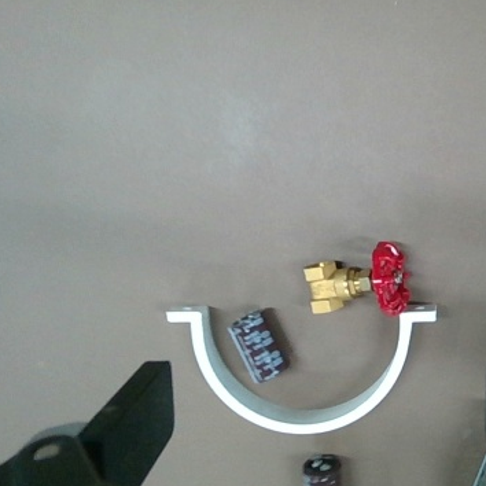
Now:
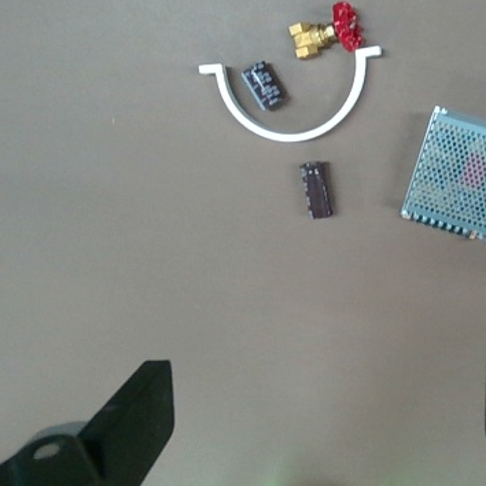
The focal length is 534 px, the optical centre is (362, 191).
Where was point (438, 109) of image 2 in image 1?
out of view
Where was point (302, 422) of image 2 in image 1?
out of view
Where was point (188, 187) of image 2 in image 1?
hidden
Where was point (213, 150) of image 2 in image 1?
[178, 422]
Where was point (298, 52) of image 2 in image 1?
[315, 306]
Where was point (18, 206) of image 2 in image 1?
out of view
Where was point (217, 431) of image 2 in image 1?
out of view
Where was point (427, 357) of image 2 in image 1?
out of view
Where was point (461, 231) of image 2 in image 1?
out of view
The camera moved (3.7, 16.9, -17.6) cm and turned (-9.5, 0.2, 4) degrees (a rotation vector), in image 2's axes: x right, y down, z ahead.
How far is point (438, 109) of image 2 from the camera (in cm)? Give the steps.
Same point in image 1: out of view, so can't triangulate
Estimated depth ≈ 58.2 cm
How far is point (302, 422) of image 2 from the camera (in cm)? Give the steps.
Same point in image 1: out of view, so can't triangulate
Estimated depth ≈ 68.0 cm
